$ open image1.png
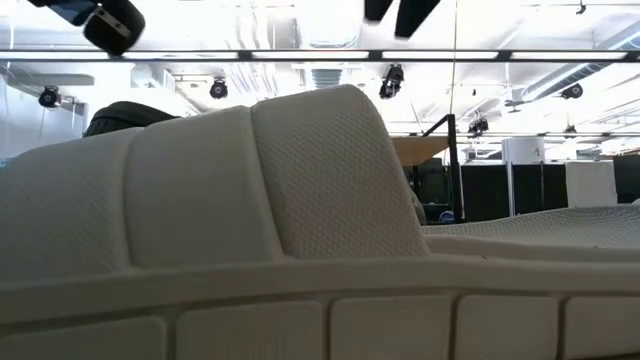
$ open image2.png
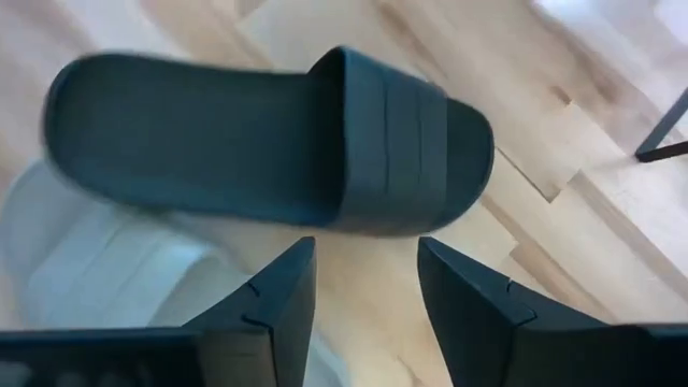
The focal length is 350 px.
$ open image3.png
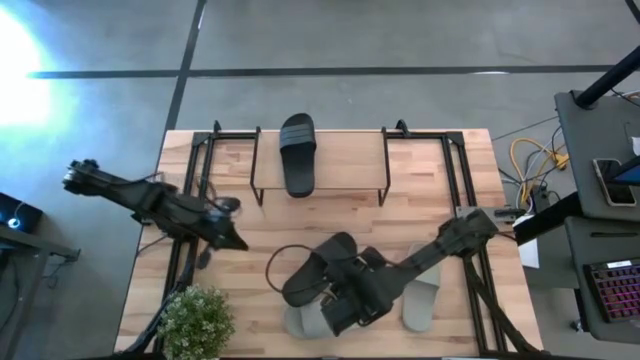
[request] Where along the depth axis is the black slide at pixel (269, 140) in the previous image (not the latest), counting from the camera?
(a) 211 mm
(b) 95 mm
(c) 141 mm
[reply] (a)
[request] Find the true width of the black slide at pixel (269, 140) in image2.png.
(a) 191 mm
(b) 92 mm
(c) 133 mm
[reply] (b)
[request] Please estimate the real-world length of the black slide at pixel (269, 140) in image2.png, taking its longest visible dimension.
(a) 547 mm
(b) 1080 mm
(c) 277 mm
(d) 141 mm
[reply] (c)
